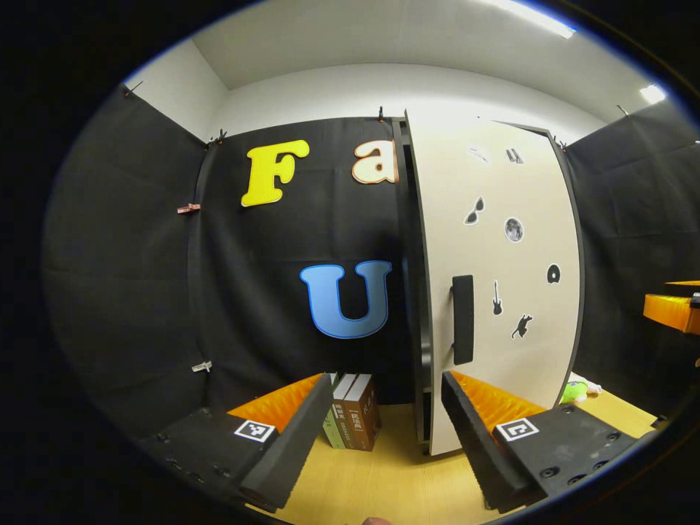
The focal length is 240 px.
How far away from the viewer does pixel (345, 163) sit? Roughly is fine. About 833 mm
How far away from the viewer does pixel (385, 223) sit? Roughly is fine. About 816 mm
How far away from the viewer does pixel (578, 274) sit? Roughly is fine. About 305 mm
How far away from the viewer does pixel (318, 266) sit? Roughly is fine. About 810 mm
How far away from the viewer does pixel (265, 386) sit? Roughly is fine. About 773 mm
